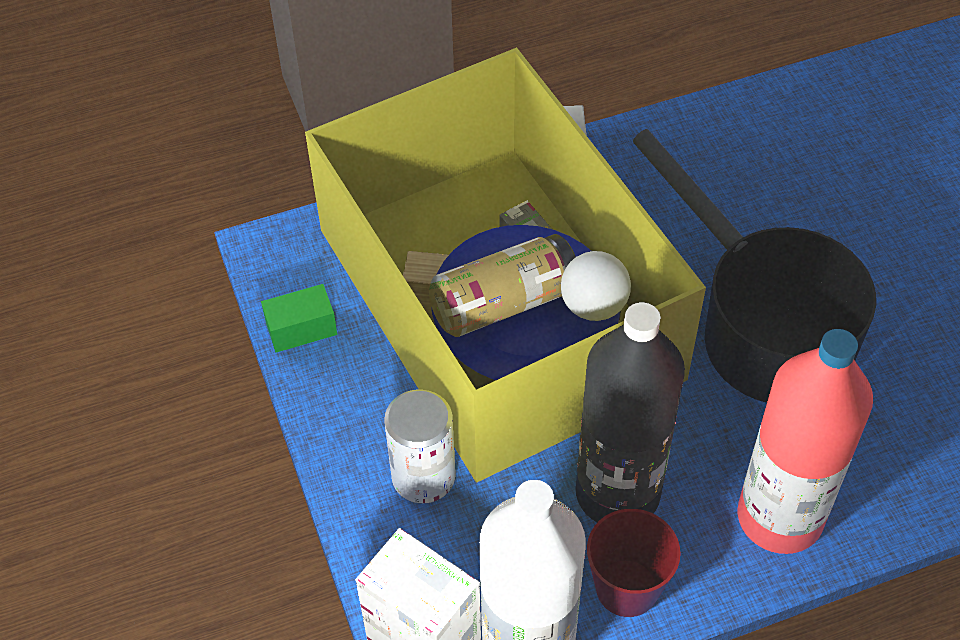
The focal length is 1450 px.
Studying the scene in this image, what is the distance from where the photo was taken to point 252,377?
266.9cm

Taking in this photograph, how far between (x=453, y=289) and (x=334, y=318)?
17.8 centimetres

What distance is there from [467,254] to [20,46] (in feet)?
6.403

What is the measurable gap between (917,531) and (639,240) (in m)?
0.408

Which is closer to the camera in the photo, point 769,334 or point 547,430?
point 547,430

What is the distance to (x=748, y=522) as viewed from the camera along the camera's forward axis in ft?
4.735

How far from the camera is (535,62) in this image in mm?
3122

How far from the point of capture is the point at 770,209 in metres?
1.702

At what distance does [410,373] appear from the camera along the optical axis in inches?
61.80

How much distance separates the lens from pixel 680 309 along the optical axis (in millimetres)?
1436

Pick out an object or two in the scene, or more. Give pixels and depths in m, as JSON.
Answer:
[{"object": "ball", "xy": [595, 286], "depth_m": 1.453}, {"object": "jar", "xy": [500, 284], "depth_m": 1.479}]

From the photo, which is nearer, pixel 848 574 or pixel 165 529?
pixel 848 574

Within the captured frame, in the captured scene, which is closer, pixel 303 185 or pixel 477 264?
pixel 477 264

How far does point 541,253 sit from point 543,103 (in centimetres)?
19.9

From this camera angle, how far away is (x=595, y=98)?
120.45 inches

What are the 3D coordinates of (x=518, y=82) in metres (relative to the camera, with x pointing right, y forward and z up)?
(0.044, 1.646, 0.270)

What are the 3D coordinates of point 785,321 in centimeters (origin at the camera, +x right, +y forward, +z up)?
(33.8, 160.5, -0.2)

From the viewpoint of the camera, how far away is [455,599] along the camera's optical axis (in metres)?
1.247
